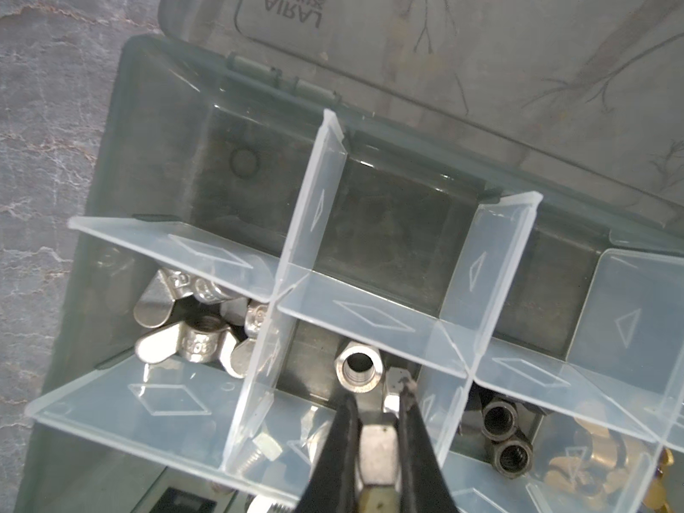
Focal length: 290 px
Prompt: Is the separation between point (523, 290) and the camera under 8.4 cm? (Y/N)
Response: N.

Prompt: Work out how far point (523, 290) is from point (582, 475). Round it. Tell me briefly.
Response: roughly 8 cm

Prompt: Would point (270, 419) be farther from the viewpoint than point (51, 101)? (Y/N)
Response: N.

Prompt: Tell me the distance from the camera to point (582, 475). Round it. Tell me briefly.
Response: Estimated at 12 cm.

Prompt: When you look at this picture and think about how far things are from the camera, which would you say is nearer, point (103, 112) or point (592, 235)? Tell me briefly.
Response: Point (592, 235), by the look of it.

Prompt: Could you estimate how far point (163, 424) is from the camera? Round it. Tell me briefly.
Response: Looks like 13 cm.

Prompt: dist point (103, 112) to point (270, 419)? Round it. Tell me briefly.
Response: Estimated: 17 cm.

